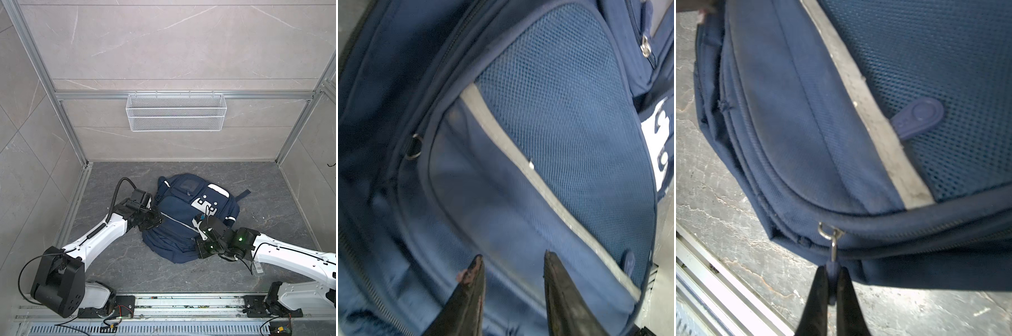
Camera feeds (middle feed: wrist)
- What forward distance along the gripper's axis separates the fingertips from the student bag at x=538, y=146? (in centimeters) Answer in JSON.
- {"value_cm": 4.3}
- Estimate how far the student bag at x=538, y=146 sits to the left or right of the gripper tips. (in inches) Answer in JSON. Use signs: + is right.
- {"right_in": 0.6}
